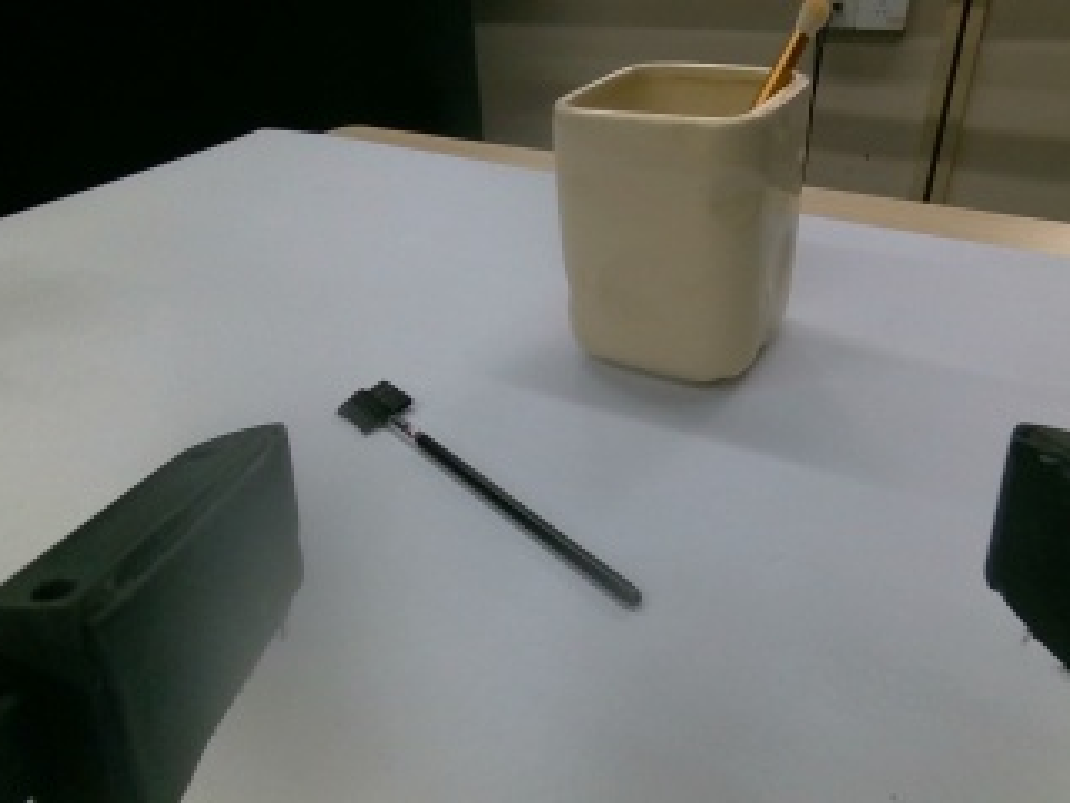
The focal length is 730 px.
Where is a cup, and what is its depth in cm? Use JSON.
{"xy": [680, 212], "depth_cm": 25.8}
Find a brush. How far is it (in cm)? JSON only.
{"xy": [489, 490], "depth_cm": 26.0}
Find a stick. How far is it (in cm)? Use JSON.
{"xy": [794, 51], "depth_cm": 28.0}
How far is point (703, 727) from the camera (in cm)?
18.6
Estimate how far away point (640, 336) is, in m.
0.299
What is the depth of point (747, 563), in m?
0.229
